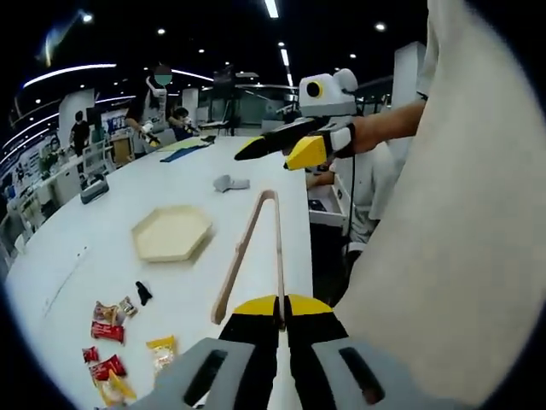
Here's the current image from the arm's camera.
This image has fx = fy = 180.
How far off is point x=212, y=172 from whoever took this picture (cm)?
75.8 cm
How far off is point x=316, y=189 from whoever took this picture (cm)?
101.4 cm
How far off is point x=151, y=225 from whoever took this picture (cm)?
39.3 cm
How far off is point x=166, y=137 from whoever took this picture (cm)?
134.3 cm
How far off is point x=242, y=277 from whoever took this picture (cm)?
31.4 cm
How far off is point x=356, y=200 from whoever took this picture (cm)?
77.6 cm
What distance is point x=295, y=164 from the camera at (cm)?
16.1 cm
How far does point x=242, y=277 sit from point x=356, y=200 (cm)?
64.8 cm
